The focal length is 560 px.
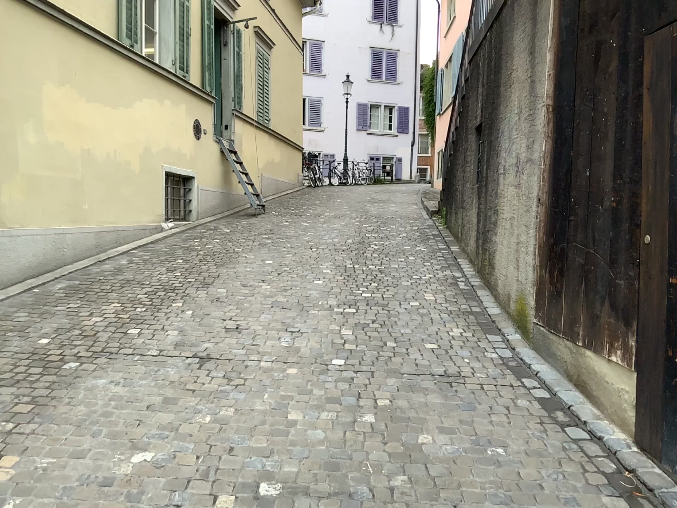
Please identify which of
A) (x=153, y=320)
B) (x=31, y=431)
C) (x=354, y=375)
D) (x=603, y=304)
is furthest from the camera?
(x=153, y=320)

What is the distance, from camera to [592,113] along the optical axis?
343 centimetres

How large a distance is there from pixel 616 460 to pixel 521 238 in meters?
2.17

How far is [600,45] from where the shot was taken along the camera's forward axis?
11.0 ft

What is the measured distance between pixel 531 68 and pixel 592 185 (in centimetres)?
152

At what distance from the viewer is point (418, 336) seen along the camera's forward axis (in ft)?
15.2

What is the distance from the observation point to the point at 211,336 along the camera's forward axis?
4398 mm

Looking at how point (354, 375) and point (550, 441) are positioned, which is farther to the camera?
point (354, 375)

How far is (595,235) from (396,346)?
66.5 inches

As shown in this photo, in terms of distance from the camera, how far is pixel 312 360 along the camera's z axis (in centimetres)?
402

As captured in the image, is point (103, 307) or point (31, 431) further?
point (103, 307)

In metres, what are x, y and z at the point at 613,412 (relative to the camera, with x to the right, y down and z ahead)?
(1.57, 0.88, 3.15)

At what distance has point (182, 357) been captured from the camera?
13.0 ft

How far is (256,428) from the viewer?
3.03 metres

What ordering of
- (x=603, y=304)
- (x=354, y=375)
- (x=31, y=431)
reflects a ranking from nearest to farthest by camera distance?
(x=31, y=431), (x=603, y=304), (x=354, y=375)

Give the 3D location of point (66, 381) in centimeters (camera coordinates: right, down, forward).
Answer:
(-165, 78, 349)

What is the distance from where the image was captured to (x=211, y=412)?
319 cm

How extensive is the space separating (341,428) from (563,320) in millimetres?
1744

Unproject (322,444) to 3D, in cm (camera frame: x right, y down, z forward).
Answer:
(-5, 98, 289)

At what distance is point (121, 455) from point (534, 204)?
332 cm

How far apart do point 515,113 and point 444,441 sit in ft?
10.3

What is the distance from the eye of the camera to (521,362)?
4.23 metres
